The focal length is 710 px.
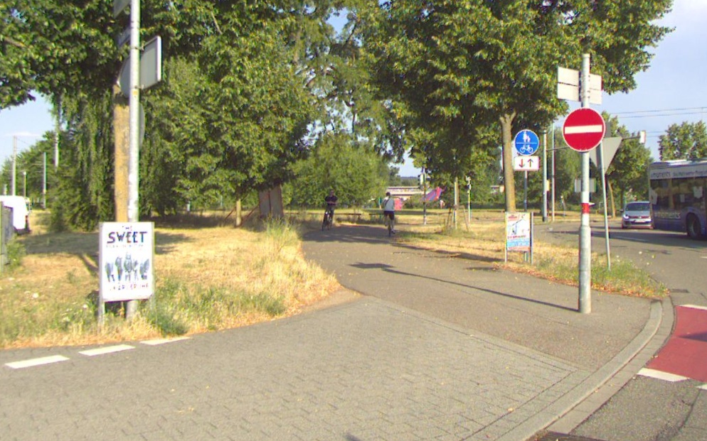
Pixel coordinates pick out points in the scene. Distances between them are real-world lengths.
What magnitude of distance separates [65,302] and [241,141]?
1891 cm

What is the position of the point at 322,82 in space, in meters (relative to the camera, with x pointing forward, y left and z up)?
(36.58, 1.62, 6.91)

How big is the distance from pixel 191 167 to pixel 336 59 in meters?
12.3

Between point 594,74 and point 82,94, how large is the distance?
12.0 m

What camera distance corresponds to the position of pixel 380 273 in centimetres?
1400

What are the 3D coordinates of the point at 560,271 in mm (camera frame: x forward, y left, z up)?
(14296, -4137, -975)

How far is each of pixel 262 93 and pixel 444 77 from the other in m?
13.7

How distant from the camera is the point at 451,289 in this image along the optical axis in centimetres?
1185

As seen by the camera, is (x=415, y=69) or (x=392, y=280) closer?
(x=392, y=280)

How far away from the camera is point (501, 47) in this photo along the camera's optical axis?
1605cm

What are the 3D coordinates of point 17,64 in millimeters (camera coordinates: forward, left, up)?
(10416, 5065, 2267)

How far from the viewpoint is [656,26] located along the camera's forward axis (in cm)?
1702

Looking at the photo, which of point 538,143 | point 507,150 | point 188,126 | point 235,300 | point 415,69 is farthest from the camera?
point 188,126

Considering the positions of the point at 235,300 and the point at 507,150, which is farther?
the point at 507,150

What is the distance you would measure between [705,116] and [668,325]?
218 ft

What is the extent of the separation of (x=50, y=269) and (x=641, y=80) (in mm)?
14252

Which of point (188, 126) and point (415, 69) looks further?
point (188, 126)

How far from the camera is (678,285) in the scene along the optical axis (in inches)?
507

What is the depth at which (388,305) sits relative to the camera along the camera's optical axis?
10.1 metres

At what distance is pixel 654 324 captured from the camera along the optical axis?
29.3ft

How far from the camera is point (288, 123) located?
2881 cm

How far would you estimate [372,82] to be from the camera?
62.0 ft

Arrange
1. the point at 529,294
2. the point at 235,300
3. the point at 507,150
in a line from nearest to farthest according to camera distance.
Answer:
the point at 235,300 → the point at 529,294 → the point at 507,150
